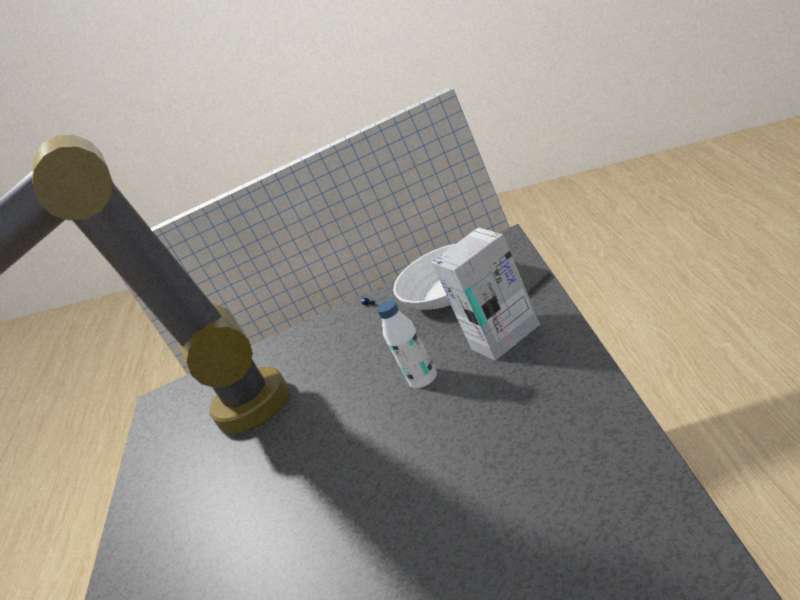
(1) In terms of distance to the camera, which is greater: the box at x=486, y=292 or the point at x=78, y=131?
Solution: point at x=78, y=131
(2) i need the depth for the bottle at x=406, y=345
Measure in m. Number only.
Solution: 1.2
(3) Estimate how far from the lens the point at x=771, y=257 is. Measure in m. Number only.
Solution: 2.7
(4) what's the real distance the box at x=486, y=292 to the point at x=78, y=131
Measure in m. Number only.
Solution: 3.8
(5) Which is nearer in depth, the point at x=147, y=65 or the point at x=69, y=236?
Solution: point at x=147, y=65
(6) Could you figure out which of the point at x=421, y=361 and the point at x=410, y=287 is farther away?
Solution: point at x=410, y=287
